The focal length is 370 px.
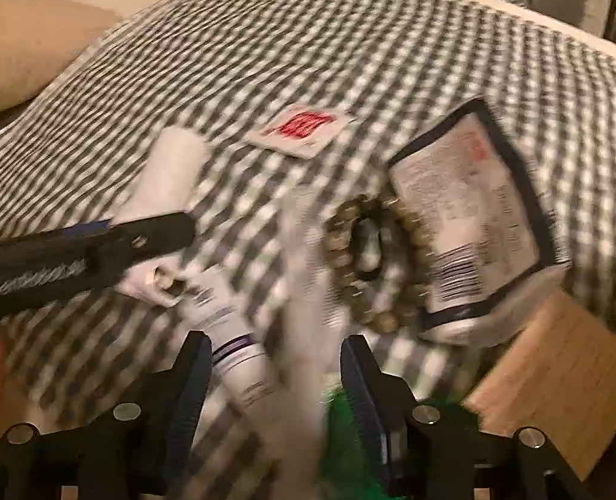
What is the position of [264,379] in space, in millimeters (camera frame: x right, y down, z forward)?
(-20, 63, 171)

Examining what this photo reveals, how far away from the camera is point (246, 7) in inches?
16.82

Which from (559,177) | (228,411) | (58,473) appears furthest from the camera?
(559,177)

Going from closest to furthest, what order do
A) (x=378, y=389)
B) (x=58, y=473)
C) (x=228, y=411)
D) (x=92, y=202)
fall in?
(x=58, y=473) < (x=378, y=389) < (x=228, y=411) < (x=92, y=202)

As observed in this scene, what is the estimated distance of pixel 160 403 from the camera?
0.08 m

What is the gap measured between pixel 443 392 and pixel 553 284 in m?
0.07

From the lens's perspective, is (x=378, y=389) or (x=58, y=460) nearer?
(x=58, y=460)

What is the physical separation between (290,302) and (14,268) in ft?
0.47

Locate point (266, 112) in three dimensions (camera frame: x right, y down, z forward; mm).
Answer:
(-33, -115, 294)

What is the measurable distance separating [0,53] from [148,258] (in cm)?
42.6

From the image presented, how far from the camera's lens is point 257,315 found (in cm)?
19.8

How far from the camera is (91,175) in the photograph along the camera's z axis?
11.18 inches

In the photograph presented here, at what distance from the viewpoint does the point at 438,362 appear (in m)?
0.17

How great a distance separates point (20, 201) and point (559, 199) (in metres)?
0.46

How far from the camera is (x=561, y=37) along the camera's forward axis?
306mm

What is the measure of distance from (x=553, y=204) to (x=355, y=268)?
0.15m

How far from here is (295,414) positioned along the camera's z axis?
0.17 m

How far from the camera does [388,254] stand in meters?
0.21

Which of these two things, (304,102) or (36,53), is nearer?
(304,102)

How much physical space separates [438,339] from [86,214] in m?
0.26

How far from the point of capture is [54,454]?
59mm

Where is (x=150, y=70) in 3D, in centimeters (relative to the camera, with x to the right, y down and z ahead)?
(-18.3, -21.6, 37.6)

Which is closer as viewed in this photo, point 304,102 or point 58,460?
point 58,460
